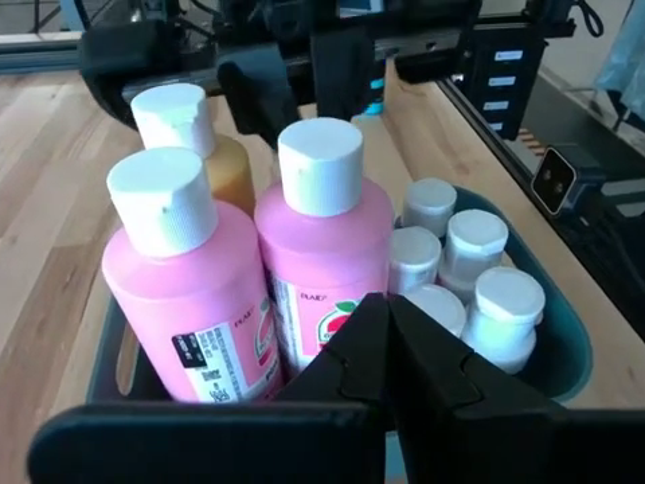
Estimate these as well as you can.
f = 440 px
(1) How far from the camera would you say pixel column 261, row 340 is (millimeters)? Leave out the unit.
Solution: 153
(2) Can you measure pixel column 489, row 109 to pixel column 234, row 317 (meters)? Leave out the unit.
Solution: 0.742
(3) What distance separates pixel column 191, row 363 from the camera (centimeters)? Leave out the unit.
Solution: 14.2
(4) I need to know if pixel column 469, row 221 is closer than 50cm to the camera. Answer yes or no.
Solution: Yes.
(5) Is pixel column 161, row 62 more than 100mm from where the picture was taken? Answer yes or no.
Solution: Yes.
